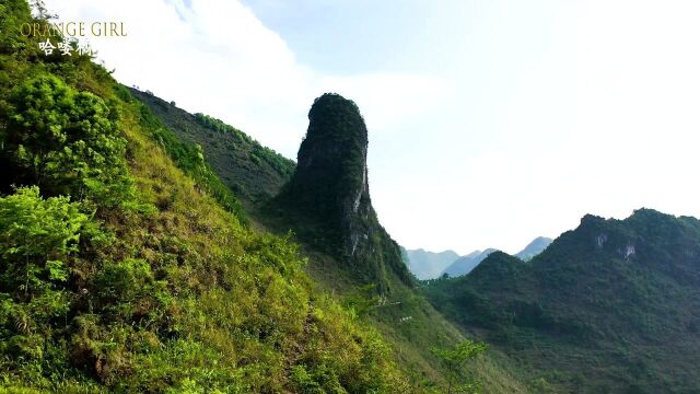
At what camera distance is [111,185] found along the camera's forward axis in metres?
15.5

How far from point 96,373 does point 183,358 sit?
2.42 m

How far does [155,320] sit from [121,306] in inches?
45.3

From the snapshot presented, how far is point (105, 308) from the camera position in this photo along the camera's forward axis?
42.9ft

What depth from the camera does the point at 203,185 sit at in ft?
88.2

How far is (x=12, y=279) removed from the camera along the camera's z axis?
11727 millimetres

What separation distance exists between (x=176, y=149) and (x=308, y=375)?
17.6m

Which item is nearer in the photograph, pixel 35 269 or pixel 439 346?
pixel 35 269

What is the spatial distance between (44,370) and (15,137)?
7578 millimetres

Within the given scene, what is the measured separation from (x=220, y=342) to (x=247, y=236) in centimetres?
906

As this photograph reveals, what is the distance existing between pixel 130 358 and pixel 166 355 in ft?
3.26

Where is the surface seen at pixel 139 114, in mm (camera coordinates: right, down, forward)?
(-12198, -4784, 26422)

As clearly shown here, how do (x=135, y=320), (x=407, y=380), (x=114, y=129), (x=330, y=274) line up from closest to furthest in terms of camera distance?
1. (x=135, y=320)
2. (x=114, y=129)
3. (x=407, y=380)
4. (x=330, y=274)

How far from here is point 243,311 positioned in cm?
1750

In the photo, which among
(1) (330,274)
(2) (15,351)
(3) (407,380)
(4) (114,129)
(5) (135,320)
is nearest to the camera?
(2) (15,351)

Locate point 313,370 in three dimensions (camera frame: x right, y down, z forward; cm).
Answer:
(-138, 652, 1714)

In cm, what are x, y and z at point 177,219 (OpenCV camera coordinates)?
(-715, 93, 1894)

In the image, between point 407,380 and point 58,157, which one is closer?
point 58,157

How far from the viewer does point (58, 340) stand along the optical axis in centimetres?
1168

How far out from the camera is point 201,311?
1580cm

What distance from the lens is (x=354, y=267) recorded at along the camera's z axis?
75.0 m

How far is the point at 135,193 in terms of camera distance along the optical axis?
16.9 metres
